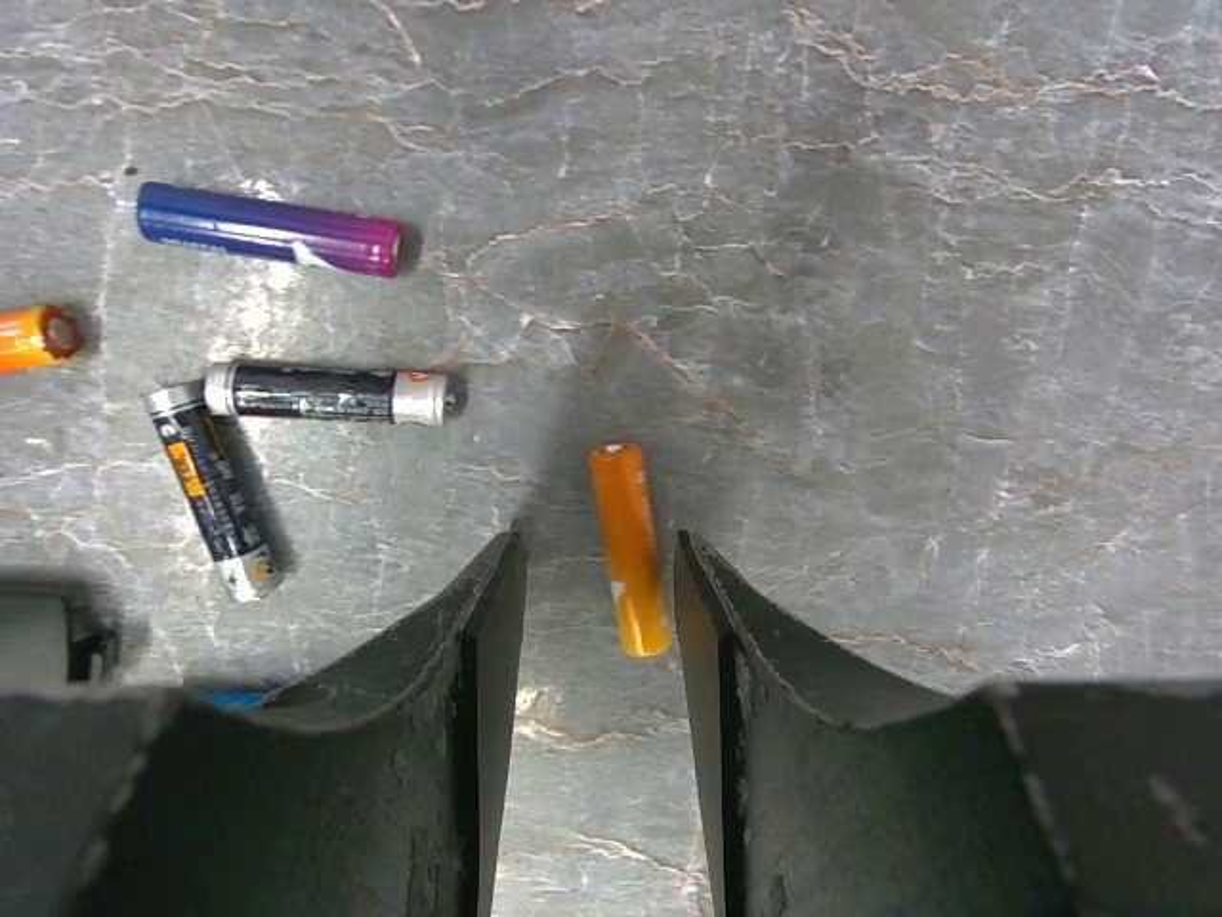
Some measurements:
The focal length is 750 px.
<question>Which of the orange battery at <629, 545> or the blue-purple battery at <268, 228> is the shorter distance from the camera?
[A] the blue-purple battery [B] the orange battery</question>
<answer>A</answer>
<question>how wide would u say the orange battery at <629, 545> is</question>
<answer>1.0 cm</answer>
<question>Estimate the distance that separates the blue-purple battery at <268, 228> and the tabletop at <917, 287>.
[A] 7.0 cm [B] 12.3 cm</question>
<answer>B</answer>
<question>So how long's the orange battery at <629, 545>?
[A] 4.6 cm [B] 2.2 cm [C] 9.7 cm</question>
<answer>A</answer>
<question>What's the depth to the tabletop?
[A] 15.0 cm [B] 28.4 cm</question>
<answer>A</answer>
